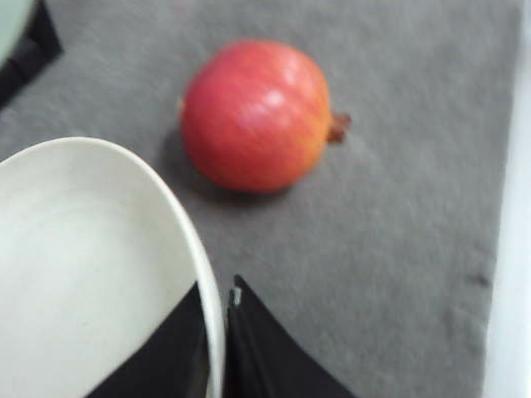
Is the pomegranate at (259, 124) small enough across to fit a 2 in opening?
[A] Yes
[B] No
[B]

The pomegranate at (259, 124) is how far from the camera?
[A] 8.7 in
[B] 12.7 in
[A]

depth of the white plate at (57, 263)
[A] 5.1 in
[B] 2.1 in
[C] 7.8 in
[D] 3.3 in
[C]

